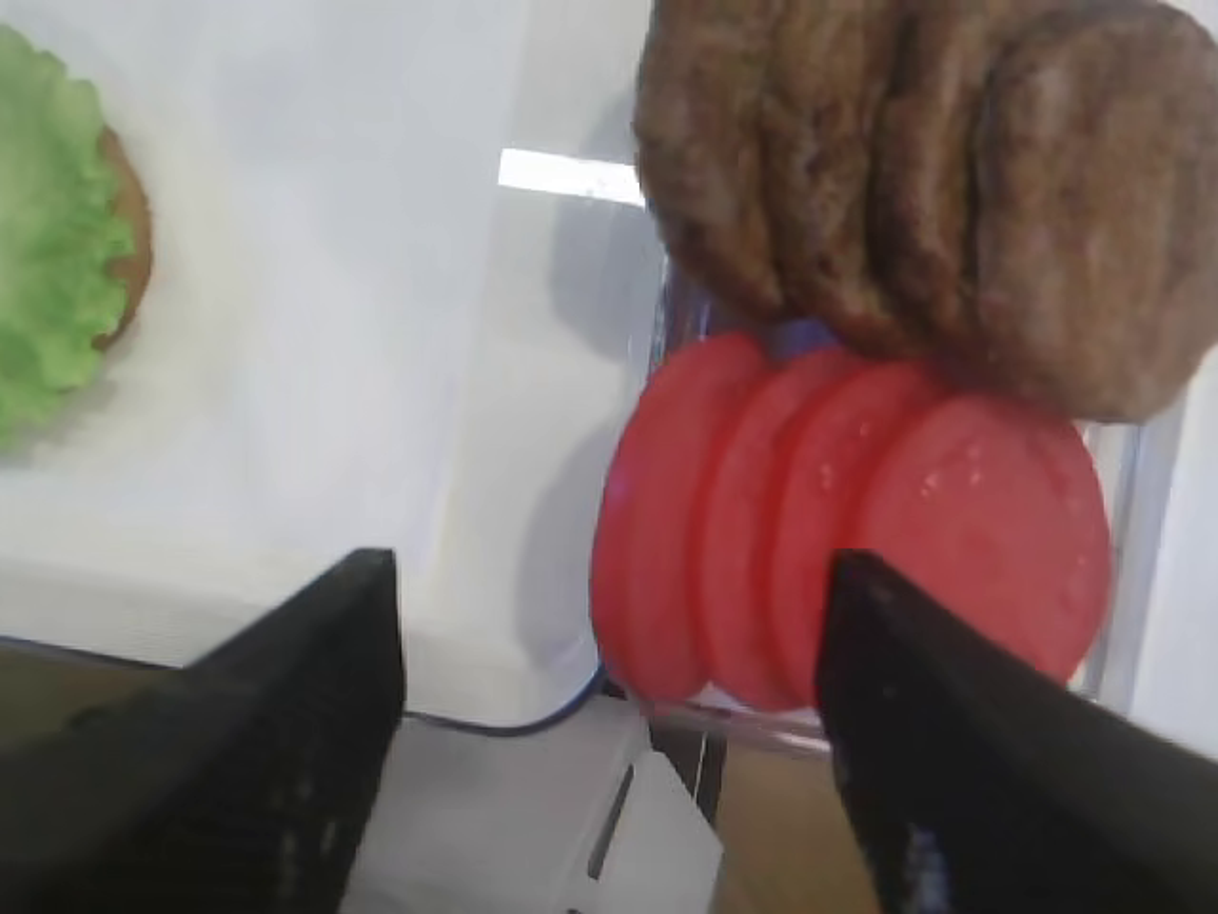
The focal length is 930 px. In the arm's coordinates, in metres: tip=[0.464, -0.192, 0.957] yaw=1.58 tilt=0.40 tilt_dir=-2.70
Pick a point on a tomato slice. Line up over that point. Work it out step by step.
Tomato slice: at (640, 551)
Going straight down, the gripper lands at: (657, 558)
Offset right in the picture ≈ -0.003 m
Offset up in the picture ≈ 0.001 m
Picture right, in the arm's axes = (cos(yaw), sin(yaw)) = (cos(1.58), sin(1.58)) = (-0.009, 1.000)
Picture up, in the arm's axes = (-sin(yaw), cos(yaw)) = (-1.000, -0.009)
Move = offset right × picture right + offset up × picture up = -0.003 × (-0.009, 1.000) + 0.001 × (-1.000, -0.009) = (-0.001, -0.003) m
New position = tip + move = (0.464, -0.192) + (-0.001, -0.003) = (0.463, -0.195) m
Distance to move = √((-0.001)² + (-0.003)²) = 0.003 m
Lined up before moving (within 0.02 m)? 0.003 < 0.02, so yes
